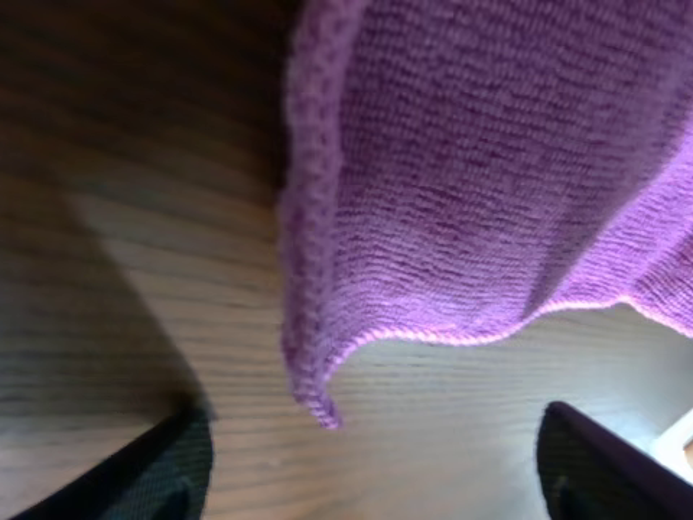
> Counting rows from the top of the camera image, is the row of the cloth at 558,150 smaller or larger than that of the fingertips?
Smaller.
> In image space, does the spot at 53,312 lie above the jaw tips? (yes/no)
Yes.
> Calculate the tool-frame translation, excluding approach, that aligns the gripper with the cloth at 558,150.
0.035 metres right and 0.053 metres up.
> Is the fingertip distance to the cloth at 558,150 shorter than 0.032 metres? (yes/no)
No.
